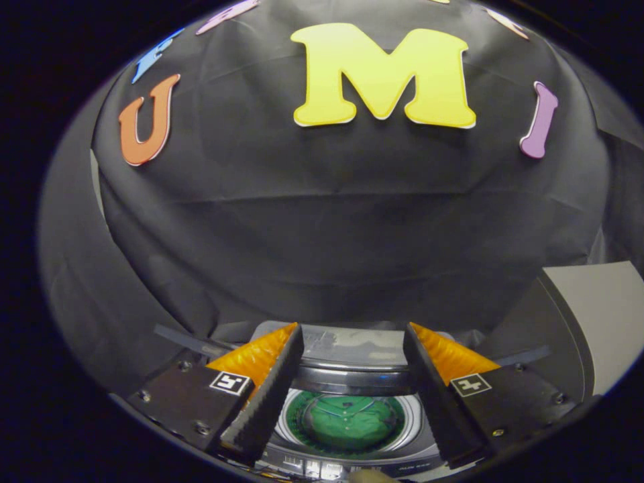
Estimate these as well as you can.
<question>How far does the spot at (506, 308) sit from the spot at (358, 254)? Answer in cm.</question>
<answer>about 75.4 cm</answer>
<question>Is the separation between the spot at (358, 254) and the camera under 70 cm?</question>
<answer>yes</answer>
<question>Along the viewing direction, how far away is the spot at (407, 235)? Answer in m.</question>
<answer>about 0.493 m</answer>
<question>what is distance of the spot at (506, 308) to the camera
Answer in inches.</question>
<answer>about 24.8 in</answer>
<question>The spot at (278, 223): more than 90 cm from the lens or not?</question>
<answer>no</answer>
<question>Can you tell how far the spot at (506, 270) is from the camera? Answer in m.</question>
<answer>about 0.520 m</answer>
